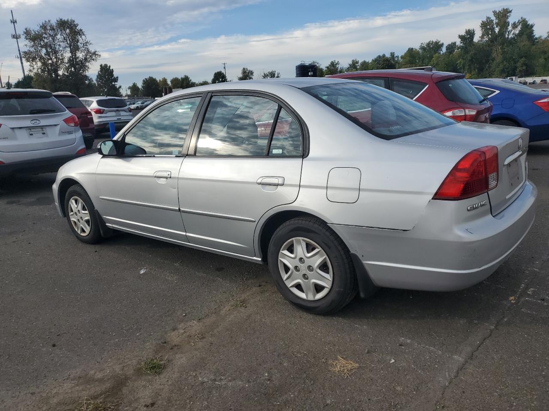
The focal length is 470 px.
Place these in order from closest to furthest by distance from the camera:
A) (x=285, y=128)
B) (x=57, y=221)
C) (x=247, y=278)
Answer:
(x=285, y=128), (x=247, y=278), (x=57, y=221)

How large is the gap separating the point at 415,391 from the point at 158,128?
119 inches

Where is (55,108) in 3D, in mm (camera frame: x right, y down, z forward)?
(-3711, -1639, 8008)

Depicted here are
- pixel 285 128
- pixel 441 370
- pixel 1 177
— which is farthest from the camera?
pixel 1 177

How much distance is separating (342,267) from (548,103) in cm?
711

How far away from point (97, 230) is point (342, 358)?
3.21 metres

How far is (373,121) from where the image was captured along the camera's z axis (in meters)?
3.22

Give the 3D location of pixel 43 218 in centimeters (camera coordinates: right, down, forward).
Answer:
(-312, 18, 639)

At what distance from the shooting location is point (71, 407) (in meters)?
2.50

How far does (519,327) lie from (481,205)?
0.86 meters

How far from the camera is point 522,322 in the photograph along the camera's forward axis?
119 inches

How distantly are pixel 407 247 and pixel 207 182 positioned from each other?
162 centimetres

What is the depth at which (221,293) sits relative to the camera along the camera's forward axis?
12.5 ft

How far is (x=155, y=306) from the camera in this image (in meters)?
3.64

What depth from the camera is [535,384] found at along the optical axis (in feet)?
7.96

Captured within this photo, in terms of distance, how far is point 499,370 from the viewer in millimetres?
2562

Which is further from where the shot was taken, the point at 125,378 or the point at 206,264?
the point at 206,264

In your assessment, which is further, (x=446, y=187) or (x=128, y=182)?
(x=128, y=182)

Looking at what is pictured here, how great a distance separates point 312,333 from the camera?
310cm

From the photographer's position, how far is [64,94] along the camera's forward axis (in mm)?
14383

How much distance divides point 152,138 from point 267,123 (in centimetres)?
131

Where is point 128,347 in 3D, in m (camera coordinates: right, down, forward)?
(-0.94, 0.92, 3.06)

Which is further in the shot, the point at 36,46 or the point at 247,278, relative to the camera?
the point at 36,46
